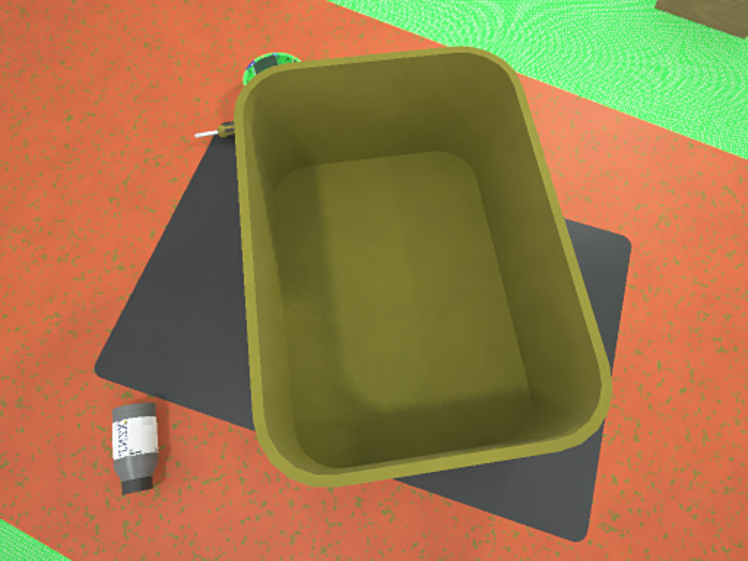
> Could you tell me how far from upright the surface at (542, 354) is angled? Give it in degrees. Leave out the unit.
0
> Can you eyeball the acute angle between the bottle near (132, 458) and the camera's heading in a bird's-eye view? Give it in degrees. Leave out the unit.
15
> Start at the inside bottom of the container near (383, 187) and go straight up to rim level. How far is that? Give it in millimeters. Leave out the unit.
178
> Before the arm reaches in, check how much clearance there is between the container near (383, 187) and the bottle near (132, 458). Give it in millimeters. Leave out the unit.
139
